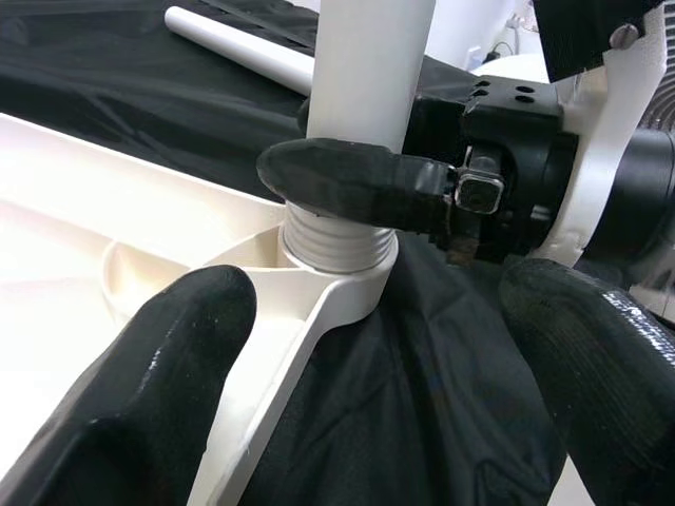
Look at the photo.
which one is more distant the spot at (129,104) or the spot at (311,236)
spot at (129,104)
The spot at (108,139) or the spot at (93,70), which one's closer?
spot at (108,139)
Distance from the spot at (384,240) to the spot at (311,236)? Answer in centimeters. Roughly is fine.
3
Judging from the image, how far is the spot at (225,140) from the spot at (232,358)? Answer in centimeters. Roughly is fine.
25
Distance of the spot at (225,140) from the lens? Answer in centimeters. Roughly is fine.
31
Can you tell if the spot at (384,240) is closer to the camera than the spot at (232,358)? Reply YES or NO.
NO
